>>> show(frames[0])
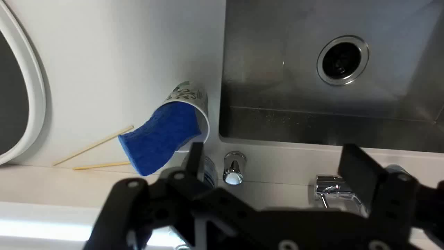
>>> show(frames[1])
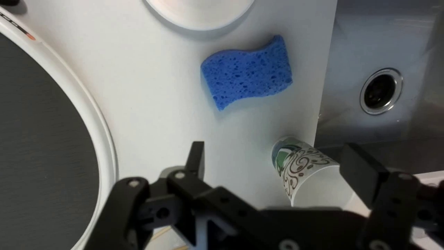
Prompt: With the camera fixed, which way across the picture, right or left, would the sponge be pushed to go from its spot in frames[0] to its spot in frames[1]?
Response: right

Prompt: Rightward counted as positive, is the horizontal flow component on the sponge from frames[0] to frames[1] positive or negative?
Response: positive

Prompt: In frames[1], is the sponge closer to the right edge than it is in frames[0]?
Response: yes

